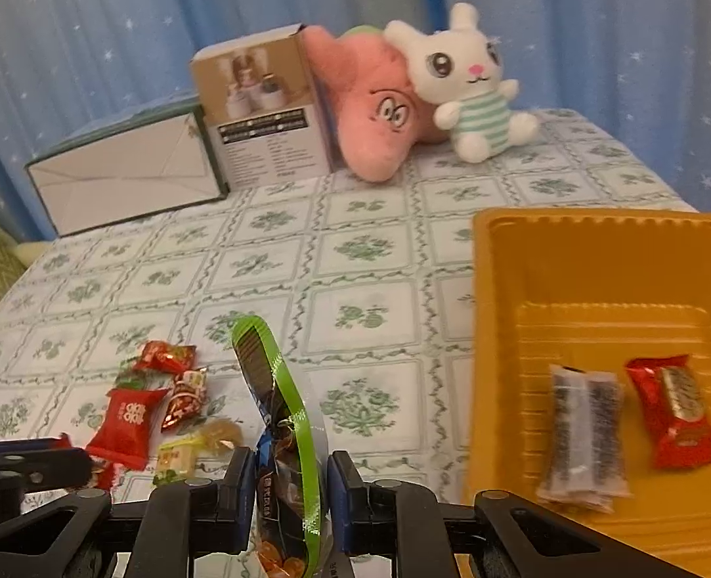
**Question:** How far away from the viewer does the surface at (655,32) sit, in inches? Digits only.
**Answer:** 24.2

**Question:** I'm trying to figure out if the surface at (136,330) or the surface at (199,4) is closer to the camera. Which?
**Answer:** surface at (136,330)

**Question:** Work out how far the surface at (165,458) is from the camera's viewpoint. Measure in inches. Digits only.
**Answer:** 10.8

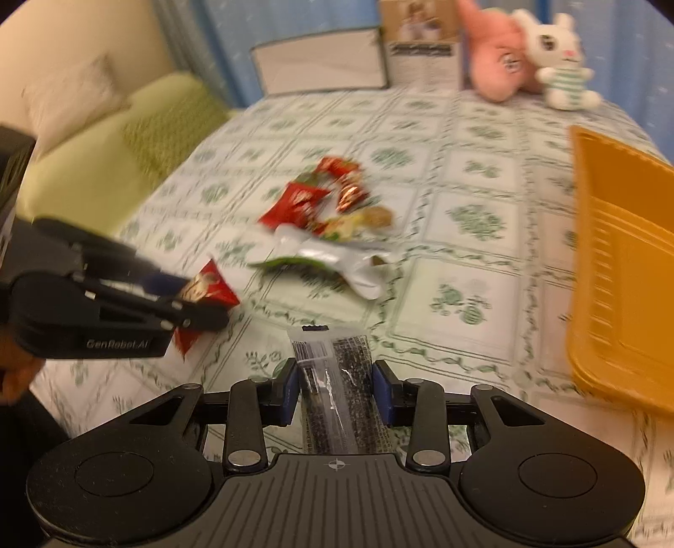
**Question:** How far away from the viewer does the surface at (586,245) sit, in inches? Digits only.
**Answer:** 5.2

**Question:** I'm trying to figure out if the surface at (524,136) or the surface at (70,255) is closer to the camera. Which?
**Answer:** surface at (70,255)

**Question:** Work out how far the surface at (324,311) is from the camera's viewpoint. Measure in inches. Digits only.
**Answer:** 8.8

